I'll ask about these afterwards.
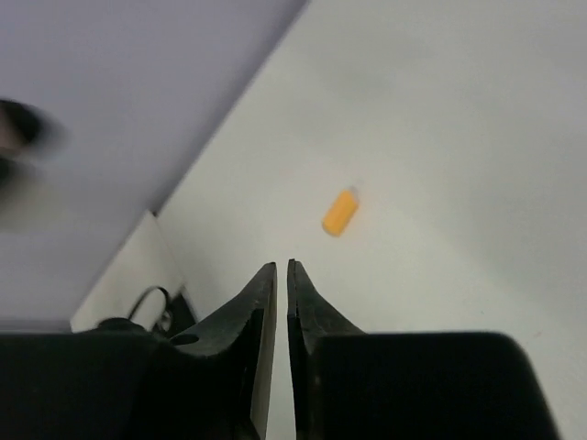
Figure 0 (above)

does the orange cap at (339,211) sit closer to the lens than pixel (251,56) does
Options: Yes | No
Yes
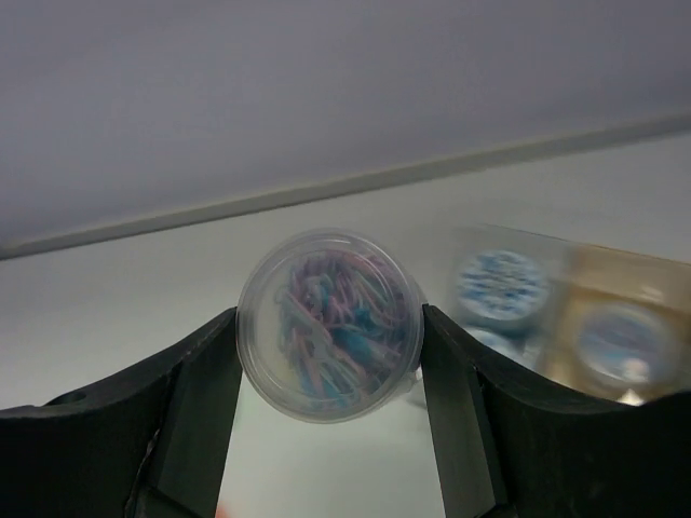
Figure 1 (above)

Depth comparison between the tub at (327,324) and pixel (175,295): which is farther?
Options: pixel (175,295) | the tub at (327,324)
pixel (175,295)
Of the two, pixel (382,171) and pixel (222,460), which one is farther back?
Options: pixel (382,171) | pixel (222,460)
pixel (382,171)
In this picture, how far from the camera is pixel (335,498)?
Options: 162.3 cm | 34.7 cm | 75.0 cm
34.7 cm
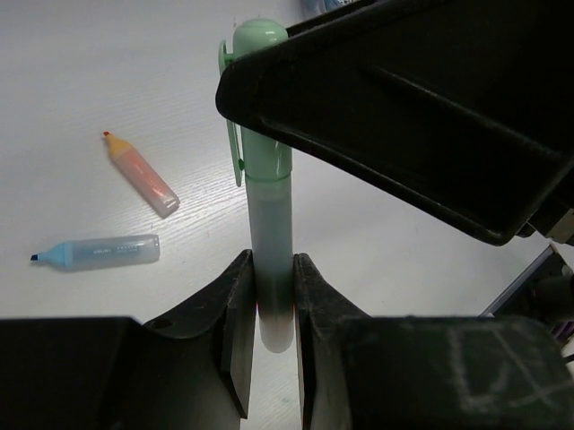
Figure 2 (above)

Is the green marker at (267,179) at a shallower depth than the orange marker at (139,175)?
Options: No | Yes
Yes
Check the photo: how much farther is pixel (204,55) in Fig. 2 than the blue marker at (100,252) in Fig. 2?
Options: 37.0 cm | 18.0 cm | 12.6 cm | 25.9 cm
12.6 cm
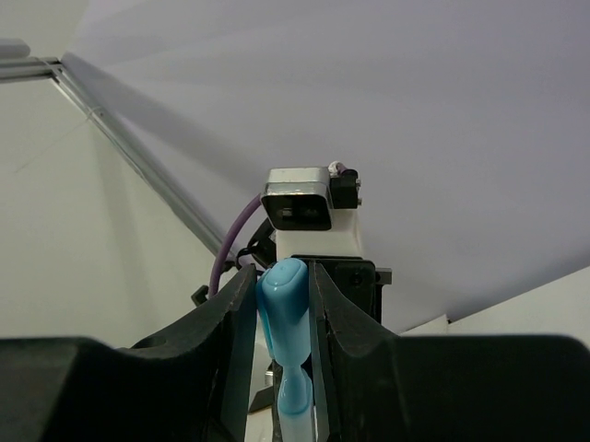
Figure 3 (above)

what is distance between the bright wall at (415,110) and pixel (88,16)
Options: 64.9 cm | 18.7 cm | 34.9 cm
64.9 cm
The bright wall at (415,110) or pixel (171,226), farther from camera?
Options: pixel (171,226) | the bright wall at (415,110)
pixel (171,226)
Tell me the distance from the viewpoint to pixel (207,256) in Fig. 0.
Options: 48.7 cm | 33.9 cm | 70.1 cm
48.7 cm
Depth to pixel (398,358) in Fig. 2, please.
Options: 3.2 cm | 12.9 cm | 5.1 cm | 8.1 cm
3.2 cm
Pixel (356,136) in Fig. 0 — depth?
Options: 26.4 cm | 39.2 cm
39.2 cm
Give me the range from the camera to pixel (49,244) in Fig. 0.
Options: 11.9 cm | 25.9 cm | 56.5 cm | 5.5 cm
56.5 cm
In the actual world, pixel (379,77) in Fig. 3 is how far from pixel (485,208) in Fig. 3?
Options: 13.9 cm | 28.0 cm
28.0 cm
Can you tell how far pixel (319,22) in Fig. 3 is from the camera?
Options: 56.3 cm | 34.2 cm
56.3 cm
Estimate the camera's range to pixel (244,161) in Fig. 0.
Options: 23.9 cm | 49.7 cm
49.7 cm
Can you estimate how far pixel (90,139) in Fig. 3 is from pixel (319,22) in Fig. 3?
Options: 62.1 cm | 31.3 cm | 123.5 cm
62.1 cm
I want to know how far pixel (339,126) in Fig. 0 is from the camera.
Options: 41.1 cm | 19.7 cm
41.1 cm
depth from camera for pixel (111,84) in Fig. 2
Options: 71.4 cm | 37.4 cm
37.4 cm
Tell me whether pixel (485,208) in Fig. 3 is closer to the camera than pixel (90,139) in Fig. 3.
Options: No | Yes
Yes
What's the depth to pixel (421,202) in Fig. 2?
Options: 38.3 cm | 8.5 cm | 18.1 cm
8.5 cm
